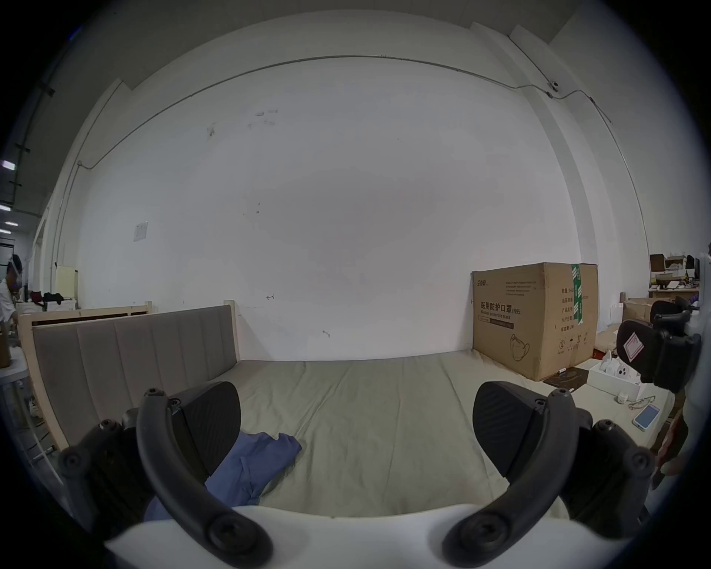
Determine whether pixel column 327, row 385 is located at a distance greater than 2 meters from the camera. No.
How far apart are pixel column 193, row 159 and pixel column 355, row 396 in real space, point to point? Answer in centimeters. 207.6 centimeters.
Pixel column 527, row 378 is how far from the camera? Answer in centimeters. 66.4 centimeters.
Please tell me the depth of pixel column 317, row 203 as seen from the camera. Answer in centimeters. 121.6 centimeters.
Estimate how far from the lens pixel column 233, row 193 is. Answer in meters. 1.211 meters.
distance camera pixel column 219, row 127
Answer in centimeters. 122.0 centimeters.
